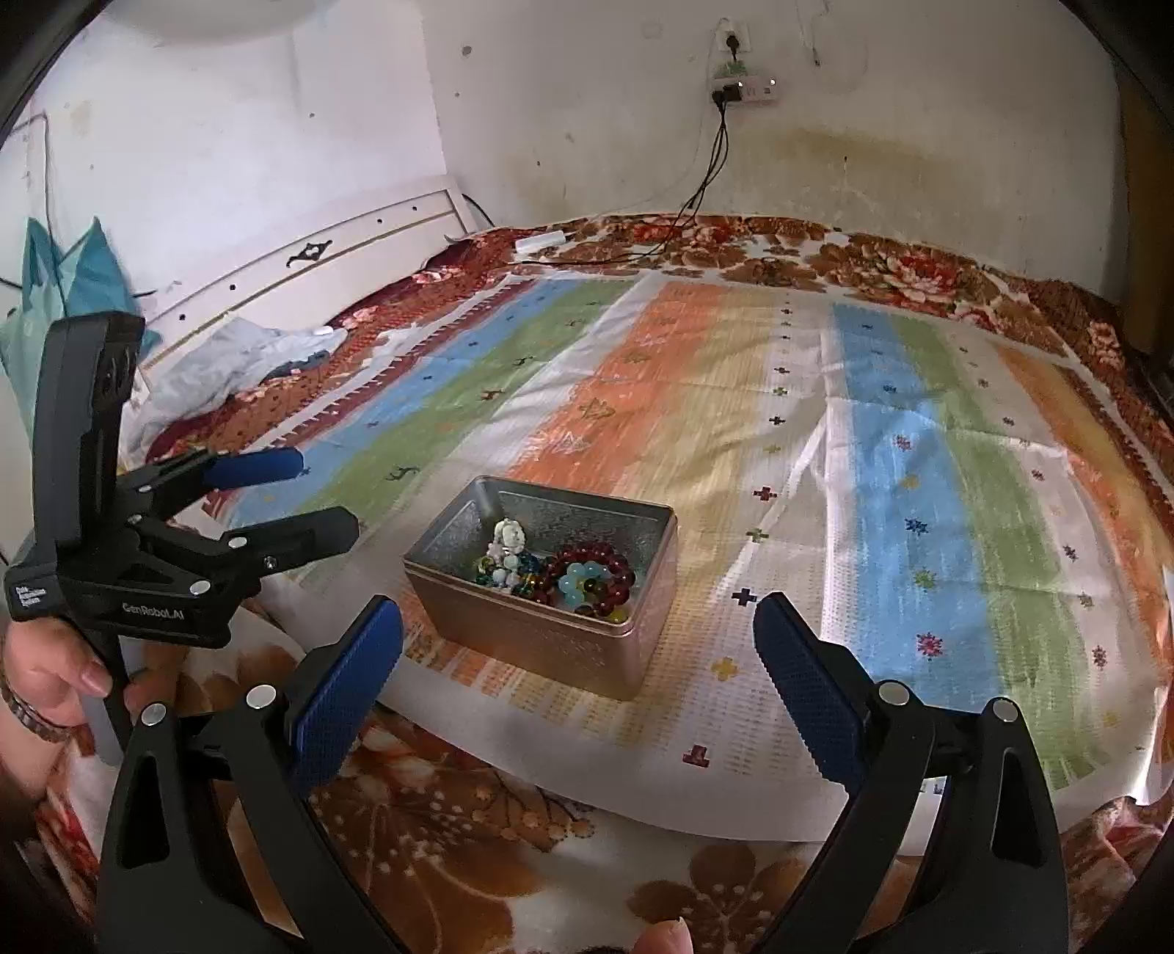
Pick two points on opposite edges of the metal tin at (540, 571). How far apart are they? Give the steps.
Physical size ≈ 11.4 cm
Endpoints: (511, 663), (567, 490)
Size in pixels = sqrt((567 - 511)^2 + (663 - 490)^2) = 182 px
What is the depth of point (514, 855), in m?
0.169
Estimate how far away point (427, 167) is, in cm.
116.4
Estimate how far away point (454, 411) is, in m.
0.521
